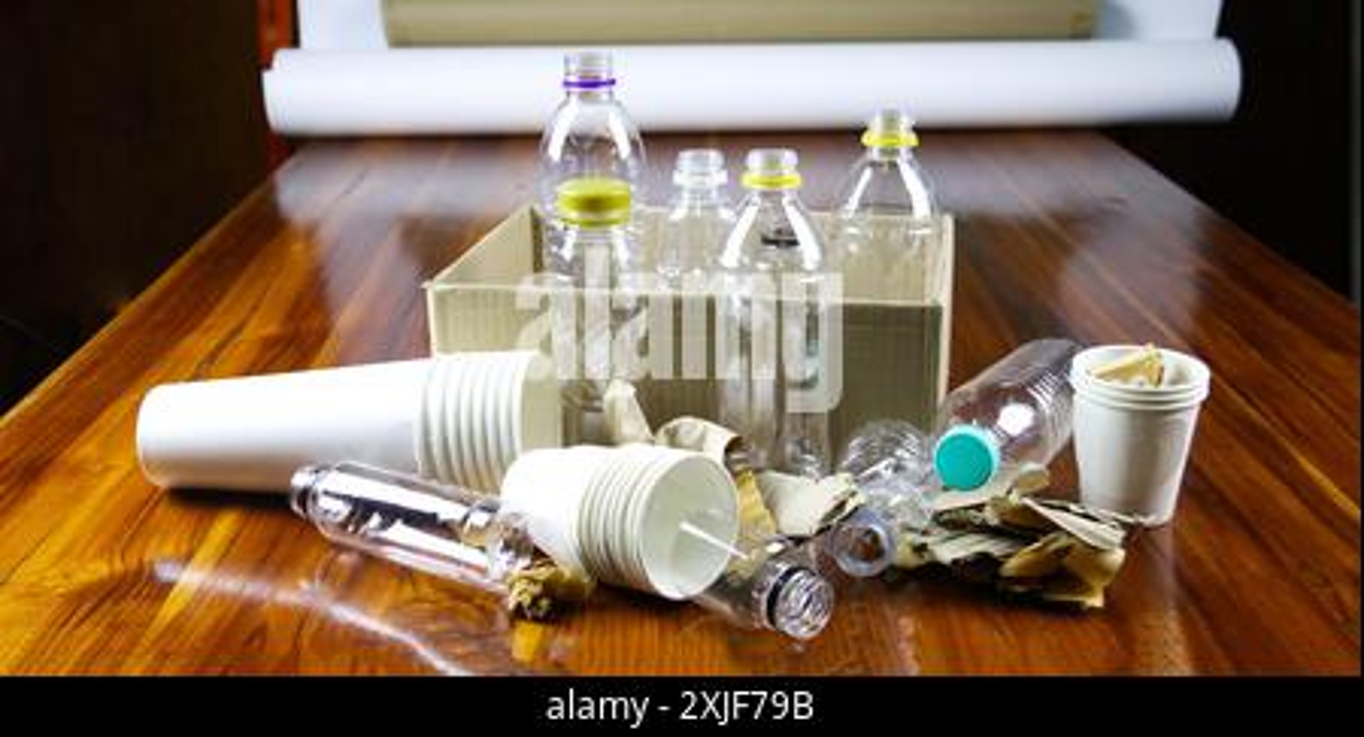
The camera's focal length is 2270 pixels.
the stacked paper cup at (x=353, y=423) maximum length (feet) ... 0.9
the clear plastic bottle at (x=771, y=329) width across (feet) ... 0.2
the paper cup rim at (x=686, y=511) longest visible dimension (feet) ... 0.3
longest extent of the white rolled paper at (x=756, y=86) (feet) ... 3.7
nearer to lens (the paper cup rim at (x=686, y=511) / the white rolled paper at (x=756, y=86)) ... paper cup rim
